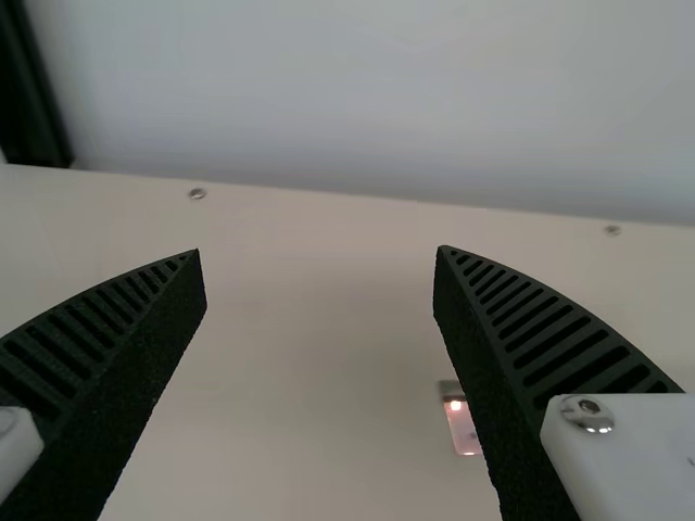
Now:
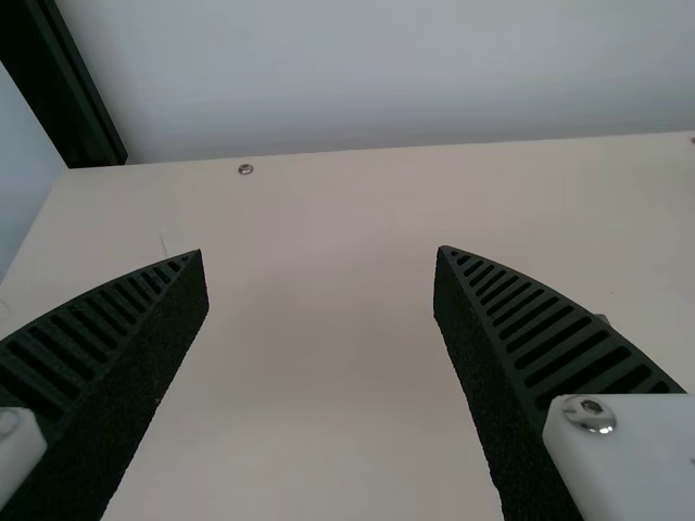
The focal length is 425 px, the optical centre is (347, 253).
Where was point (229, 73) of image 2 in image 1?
[195, 97]
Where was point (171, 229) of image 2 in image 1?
[109, 244]
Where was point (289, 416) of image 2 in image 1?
[204, 456]
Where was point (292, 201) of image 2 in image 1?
[240, 233]
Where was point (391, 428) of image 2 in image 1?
[305, 476]
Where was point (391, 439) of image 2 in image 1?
[303, 487]
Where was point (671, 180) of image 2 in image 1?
[586, 263]
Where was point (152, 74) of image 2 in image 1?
[115, 84]
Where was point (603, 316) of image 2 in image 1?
hidden
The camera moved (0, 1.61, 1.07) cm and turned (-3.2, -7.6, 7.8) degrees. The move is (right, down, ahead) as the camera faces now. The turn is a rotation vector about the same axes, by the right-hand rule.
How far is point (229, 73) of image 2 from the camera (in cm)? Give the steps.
Match in image 1: (195, 97)
Lens distortion: small
Corrected for the turn = (195, 97) rotated by (3.2, 7.6, -7.8) degrees = (233, 95)
Disparity in y = 95 − 73 = 22 px
Pixels from centre = 95 − 253 = -158 px
Depth = (focal length × move down − pixels from centre × move ahead) ÷ disparity = (425 × 1.61 − (-158) × 1.07) ÷ 22 = (684.25 − (-169.06)) ÷ 22 = 853.31 ÷ 22 = 38.8 cm
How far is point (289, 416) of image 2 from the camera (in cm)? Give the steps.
Match in image 1: (204, 456)
Lens distortion: small
Corrected for the turn = (204, 456) rotated by (3.2, 7.6, -7.8) degrees = (292, 435)
Disparity in y = 435 − 416 = 19 px
Pixels from centre = 435 − 253 = 182 px
Depth = (focal length × move down − pixels from centre × move ahead) ÷ disparity = (425 × 1.61 − 182 × 1.07) ÷ 19 = (684.25 − 194.74) ÷ 19 = 489.51 ÷ 19 = 25.8 cm
